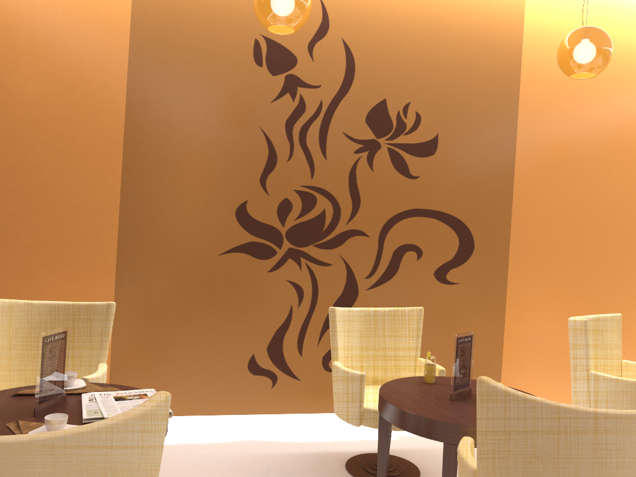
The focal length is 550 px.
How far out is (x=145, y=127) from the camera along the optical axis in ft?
12.8

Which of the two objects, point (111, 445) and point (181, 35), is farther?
point (181, 35)

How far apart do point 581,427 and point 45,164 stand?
3525 millimetres

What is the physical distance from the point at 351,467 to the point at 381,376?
636 mm

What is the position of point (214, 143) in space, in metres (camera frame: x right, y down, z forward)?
(-0.75, -0.69, 4.01)

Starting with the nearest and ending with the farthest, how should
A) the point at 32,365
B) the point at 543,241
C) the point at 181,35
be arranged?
the point at 32,365 < the point at 181,35 < the point at 543,241

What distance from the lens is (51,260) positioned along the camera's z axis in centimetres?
376

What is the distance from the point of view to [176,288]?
3965 mm

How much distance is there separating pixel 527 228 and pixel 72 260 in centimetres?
357

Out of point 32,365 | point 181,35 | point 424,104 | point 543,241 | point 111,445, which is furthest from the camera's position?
point 543,241

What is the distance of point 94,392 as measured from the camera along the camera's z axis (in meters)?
2.47

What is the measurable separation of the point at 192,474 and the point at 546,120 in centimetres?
387

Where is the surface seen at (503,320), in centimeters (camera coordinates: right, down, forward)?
(155, 69, 461)

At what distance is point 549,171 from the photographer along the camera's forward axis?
4684 mm

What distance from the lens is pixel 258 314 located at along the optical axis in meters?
4.11

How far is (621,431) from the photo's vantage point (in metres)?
1.70

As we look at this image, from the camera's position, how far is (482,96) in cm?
452

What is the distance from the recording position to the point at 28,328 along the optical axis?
3187 millimetres

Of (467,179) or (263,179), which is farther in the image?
(467,179)

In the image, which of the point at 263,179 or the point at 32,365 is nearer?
the point at 32,365

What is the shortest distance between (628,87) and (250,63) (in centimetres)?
333

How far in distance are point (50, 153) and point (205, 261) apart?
128cm

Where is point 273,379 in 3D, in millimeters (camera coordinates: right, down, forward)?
(-335, 1060, 4151)
